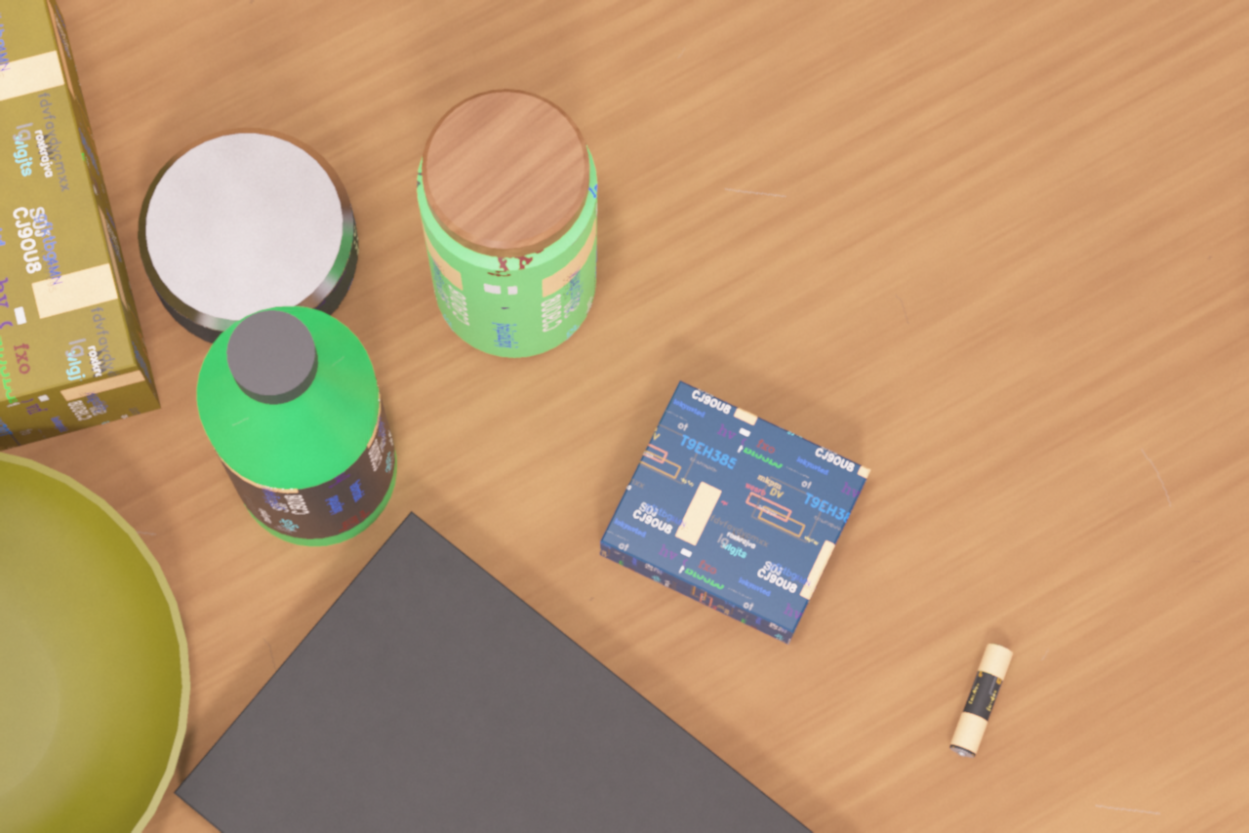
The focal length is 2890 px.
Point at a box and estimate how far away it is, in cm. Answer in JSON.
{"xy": [733, 512], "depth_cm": 111.5}
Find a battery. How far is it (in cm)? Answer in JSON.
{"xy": [981, 700], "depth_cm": 111.5}
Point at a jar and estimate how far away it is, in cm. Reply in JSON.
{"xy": [509, 221], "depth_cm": 102.1}
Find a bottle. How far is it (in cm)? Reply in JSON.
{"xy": [299, 424], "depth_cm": 100.4}
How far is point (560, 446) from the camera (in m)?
1.149
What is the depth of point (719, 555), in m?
1.110
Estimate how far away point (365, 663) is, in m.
1.102
